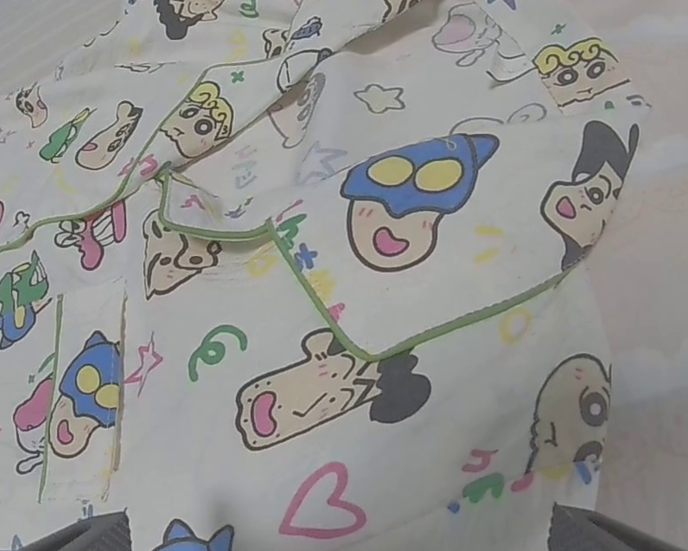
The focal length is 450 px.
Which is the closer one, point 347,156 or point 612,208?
point 612,208

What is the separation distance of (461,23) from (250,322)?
0.619ft

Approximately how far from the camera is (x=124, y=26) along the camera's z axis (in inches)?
10.92

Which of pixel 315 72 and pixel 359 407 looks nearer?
pixel 359 407

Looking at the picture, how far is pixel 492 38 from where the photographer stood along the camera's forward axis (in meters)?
0.204

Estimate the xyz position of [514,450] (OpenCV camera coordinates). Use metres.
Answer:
(0.046, 0.046, 0.111)

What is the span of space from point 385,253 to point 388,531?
0.081m

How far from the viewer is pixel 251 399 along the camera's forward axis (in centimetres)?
13.5

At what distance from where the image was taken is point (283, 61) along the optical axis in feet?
0.712

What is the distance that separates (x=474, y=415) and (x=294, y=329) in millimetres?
61

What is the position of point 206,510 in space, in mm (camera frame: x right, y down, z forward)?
(-41, 71, 121)

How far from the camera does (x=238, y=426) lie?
13.2 centimetres

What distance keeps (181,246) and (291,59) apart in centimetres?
11.3

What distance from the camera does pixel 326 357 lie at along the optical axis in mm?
136

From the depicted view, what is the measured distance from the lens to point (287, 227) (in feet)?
0.485

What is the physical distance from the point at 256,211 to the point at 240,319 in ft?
0.148

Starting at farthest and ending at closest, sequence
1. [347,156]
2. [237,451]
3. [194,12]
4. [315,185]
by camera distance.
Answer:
[194,12] → [347,156] → [315,185] → [237,451]

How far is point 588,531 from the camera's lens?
0.236 feet

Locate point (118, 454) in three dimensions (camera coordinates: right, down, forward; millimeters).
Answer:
(-79, 63, 140)

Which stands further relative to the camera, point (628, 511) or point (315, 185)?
point (315, 185)

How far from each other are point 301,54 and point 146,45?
0.452 feet

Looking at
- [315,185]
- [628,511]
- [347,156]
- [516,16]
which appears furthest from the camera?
[516,16]

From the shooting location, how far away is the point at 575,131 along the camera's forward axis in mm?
137
